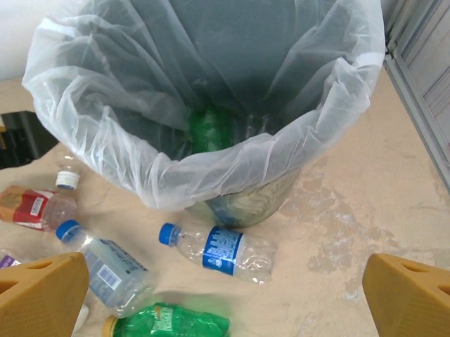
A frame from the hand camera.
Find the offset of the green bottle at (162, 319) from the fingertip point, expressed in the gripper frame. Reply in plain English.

Go 79 mm to the left, 254 mm down and 152 mm forward.

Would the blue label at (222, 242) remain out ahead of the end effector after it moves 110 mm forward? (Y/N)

Y

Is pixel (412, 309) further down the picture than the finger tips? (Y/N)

Y.

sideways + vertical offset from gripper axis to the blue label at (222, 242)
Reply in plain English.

Aligning the claw with the blue label at (222, 242) in gripper coordinates takes 4 mm to the left and 168 mm down.

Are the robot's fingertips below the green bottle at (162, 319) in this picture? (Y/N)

N.

